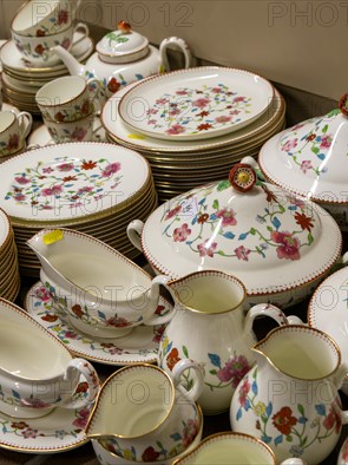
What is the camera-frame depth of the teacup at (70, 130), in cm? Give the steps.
Edges: (43, 121), (96, 118)
True size parallel to the image plane: about 10.6 cm
Size in pixels = sqrt((96 - 43)^2 + (121 - 118)^2) = 53 px
Focal length: about 820 px
Depth = focal length * true size / size in pixels = 820 * 10.6 / 53 = 164.0 cm
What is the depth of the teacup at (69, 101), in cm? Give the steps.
Edges: (34, 99), (96, 99)
True size parallel to the image plane: about 12.2 cm
Size in pixels = 96 - 34 = 62 px
Depth = focal length * true size / size in pixels = 820 * 12.2 / 62 = 161.4 cm
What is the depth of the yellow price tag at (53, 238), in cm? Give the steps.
Edges: (42, 241), (63, 231)
True size parallel to the image plane: about 3.5 cm
Size in pixels = sqrt((63 - 42)^2 + (241 - 231)^2) = 23 px
Depth = focal length * true size / size in pixels = 820 * 3.5 / 23 = 124.8 cm
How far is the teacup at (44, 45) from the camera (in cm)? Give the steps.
Edges: (14, 44), (88, 35)
True size parallel to the image plane: about 16.9 cm
Size in pixels = sqrt((88 - 14)^2 + (44 - 35)^2) = 75 px
Depth = focal length * true size / size in pixels = 820 * 16.9 / 75 = 184.8 cm
